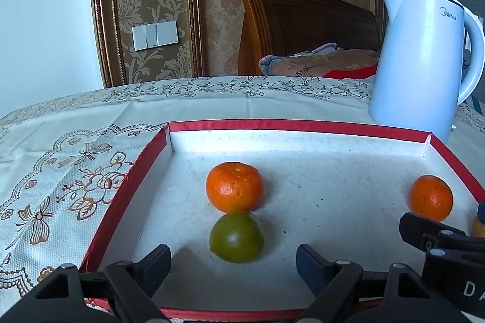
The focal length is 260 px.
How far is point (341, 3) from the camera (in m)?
1.394
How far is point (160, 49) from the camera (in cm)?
82.0
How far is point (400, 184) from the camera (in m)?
0.220
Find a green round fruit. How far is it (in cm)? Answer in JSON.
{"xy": [237, 235], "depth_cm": 15.0}
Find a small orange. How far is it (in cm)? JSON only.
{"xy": [233, 185], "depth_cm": 18.5}
